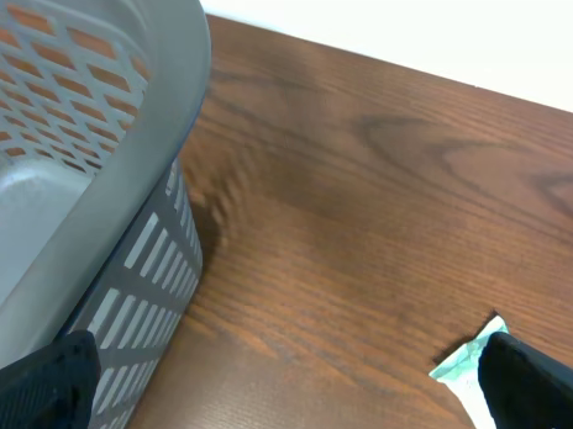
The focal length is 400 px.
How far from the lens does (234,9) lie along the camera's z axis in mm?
488

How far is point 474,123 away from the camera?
1.479 feet

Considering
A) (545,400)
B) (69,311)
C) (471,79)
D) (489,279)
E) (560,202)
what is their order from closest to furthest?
1. (545,400)
2. (69,311)
3. (489,279)
4. (560,202)
5. (471,79)

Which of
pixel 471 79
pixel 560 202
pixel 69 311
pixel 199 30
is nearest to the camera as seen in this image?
pixel 69 311

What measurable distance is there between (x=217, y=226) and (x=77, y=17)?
233 mm

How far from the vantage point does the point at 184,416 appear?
344 mm

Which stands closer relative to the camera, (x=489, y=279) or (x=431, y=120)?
(x=489, y=279)

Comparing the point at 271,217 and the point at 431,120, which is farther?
the point at 431,120

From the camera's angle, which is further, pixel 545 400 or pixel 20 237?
pixel 20 237

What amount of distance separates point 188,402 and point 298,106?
12.68 inches

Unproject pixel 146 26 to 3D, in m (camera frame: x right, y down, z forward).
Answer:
(-0.054, -0.073, 0.154)

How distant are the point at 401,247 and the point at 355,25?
25.6 centimetres

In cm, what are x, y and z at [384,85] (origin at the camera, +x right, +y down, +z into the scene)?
(11.5, -15.1, 46.8)

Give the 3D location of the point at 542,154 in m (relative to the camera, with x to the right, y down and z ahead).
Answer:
(0.282, -0.066, 0.439)

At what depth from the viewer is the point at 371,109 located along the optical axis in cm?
45.6

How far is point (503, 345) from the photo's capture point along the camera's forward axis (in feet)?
0.284

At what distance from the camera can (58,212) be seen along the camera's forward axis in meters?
0.396

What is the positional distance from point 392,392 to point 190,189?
27.4 centimetres

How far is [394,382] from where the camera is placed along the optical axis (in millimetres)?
356

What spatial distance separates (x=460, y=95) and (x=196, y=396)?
425mm

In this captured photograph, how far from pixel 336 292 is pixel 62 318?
28.9 centimetres

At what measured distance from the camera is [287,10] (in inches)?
18.31

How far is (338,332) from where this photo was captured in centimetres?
37.0
